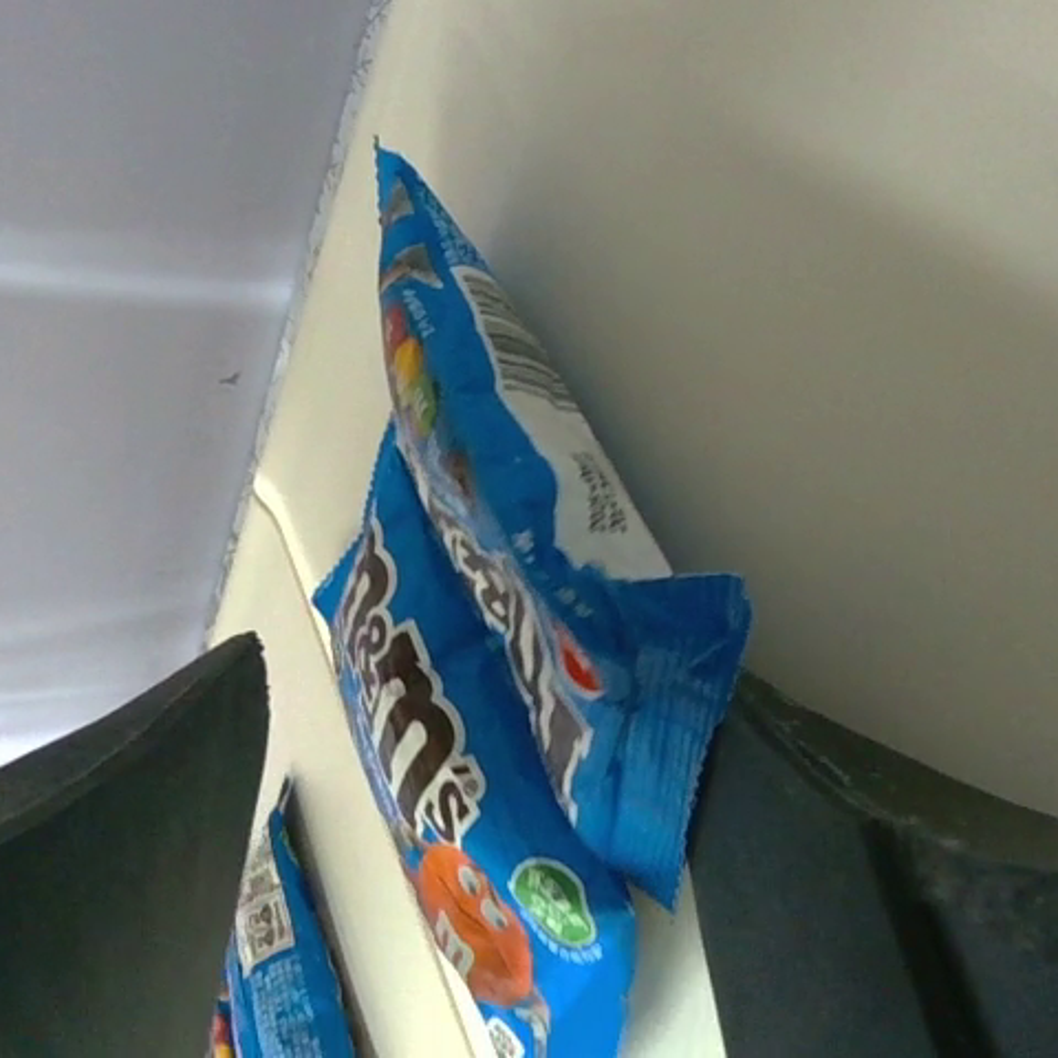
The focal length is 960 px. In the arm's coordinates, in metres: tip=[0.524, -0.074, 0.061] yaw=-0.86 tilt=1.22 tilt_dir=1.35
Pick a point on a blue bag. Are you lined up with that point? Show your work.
Blue bag: pixel (624, 633)
Spot straight below the gripper: (508, 652)
Offset right in the image ~ 0.029 m
Offset up in the image ~ 0.006 m
Image right, in the arm's axes = (cos(yaw), sin(yaw)) = (cos(-0.86), sin(-0.86)) = (0.652, -0.758)
Image up, in the arm's axes = (-sin(yaw), cos(yaw)) = (0.758, 0.652)
Move = offset right * image right + offset up * image up = 0.029 * (0.652, -0.758) + 0.006 * (0.758, 0.652) = (0.023, -0.018) m
New position = tip + move = (0.524, -0.074) + (0.023, -0.018) = (0.547, -0.092) m
Distance to move = sqrt(0.023**2 + (-0.018)**2) = 0.029 m
Lined up (within 0.02 m)? 0.029 >= 0.02, so no
